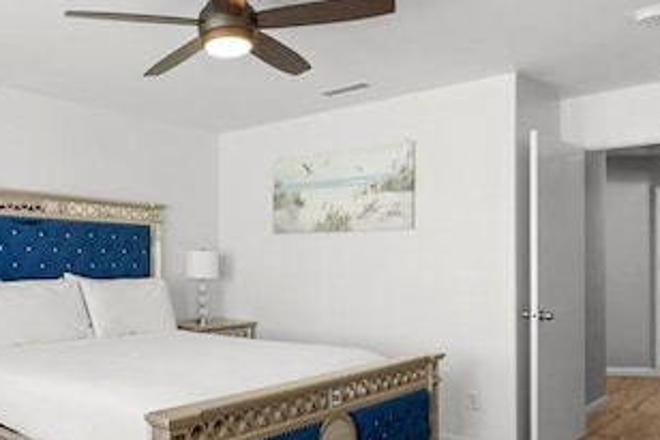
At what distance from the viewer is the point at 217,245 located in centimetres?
562

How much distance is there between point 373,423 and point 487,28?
205cm

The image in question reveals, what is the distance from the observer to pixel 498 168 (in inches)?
169

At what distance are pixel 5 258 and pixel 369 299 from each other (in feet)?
8.68

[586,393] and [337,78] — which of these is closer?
[337,78]

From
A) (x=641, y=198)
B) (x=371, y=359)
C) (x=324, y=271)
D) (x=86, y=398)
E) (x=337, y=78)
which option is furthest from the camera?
(x=641, y=198)

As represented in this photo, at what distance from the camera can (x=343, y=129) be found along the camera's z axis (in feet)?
16.5

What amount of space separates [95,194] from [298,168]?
167 centimetres

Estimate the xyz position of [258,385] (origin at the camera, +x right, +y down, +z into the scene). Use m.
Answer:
(-0.30, 0.68, 2.50)

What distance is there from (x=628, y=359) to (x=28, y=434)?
684cm

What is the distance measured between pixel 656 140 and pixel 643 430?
213cm

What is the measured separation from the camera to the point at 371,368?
2.99 meters

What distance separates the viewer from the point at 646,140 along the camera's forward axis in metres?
4.72

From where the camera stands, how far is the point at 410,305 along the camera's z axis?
15.1 ft

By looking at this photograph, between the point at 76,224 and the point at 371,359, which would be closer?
the point at 371,359

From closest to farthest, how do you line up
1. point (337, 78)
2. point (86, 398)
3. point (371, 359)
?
point (86, 398) → point (371, 359) → point (337, 78)

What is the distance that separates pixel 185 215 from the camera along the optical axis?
208 inches

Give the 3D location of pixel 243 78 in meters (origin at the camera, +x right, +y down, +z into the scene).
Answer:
(-0.59, -0.90, 4.06)

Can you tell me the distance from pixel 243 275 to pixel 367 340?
1.34m

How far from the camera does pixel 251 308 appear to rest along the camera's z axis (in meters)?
5.43

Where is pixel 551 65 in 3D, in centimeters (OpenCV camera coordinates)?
(125, -89, 417)

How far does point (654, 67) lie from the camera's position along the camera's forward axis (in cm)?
433

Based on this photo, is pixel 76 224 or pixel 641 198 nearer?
pixel 76 224
